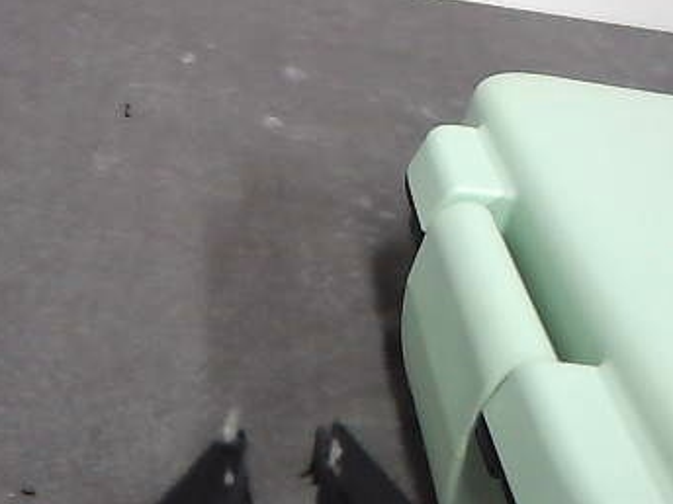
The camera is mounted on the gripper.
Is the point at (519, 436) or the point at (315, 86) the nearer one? point at (519, 436)
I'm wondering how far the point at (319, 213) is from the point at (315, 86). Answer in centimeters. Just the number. 14.3
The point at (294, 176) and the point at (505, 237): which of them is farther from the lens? point at (294, 176)
